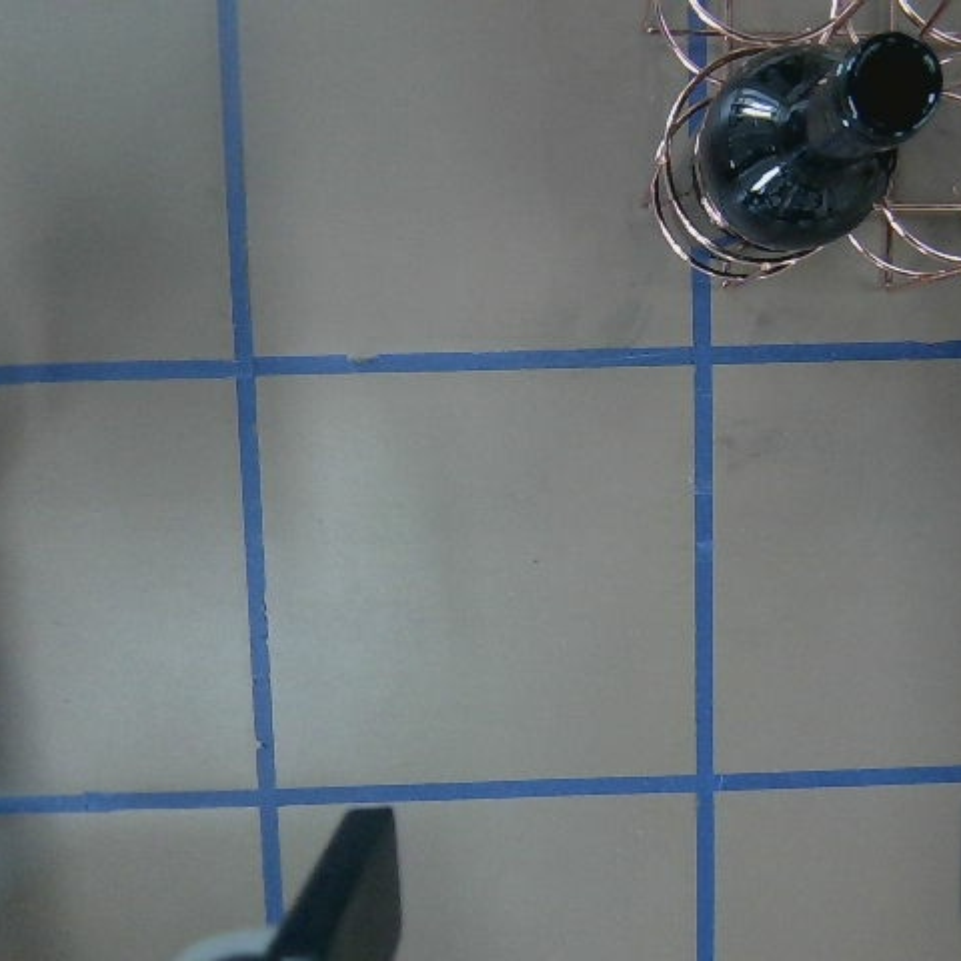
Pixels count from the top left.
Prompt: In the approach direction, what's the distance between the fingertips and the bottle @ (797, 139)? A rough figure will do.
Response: 16 centimetres

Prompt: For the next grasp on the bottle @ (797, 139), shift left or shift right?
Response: right

